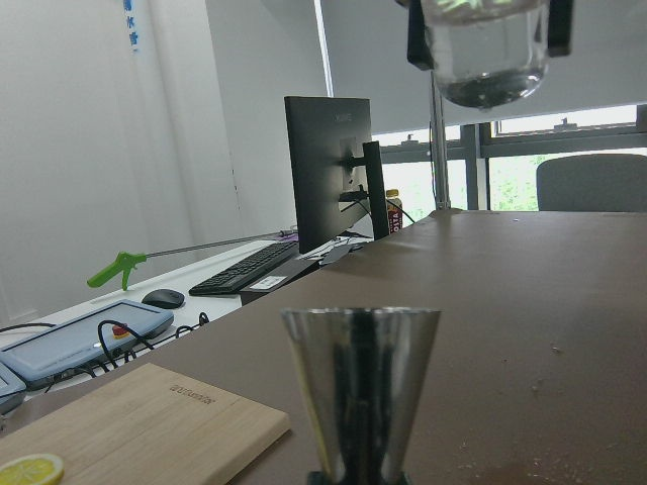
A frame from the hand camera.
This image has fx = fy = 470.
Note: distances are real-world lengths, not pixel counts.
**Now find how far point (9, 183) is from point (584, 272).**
8.0 feet

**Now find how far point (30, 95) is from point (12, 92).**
0.3 feet

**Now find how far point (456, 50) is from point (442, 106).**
3.9 feet

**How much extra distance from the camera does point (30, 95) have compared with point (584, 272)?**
5.0 feet

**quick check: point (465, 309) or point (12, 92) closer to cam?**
Point (465, 309)

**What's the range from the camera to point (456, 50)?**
0.6 feet

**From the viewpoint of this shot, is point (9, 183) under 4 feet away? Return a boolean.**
False

